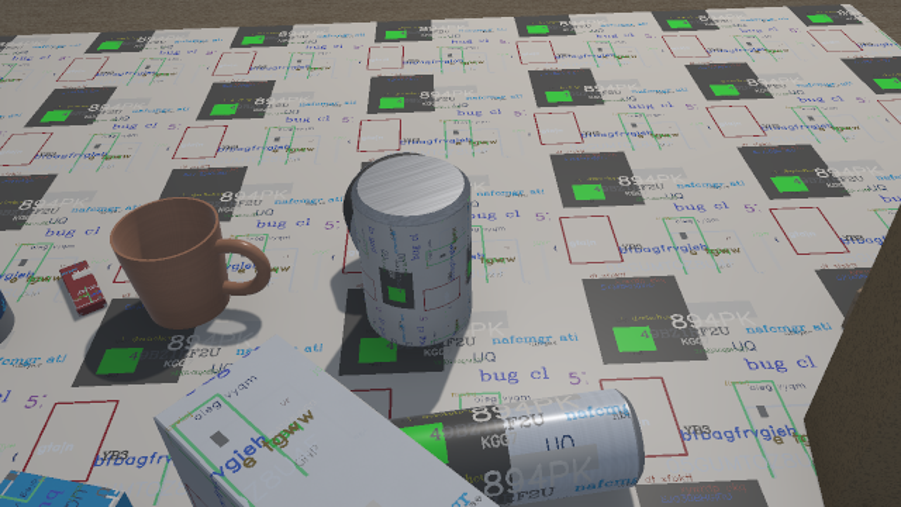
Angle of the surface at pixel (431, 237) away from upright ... 0°
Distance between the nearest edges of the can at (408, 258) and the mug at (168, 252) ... 2.5 inches
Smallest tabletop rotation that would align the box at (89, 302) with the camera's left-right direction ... 55°
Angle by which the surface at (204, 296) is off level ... 84°
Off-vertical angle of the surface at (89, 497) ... 90°
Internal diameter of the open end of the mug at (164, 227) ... 2.6 inches
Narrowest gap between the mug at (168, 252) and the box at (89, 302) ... 1.1 inches
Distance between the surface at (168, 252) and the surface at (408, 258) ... 8.2 inches
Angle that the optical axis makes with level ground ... 40°
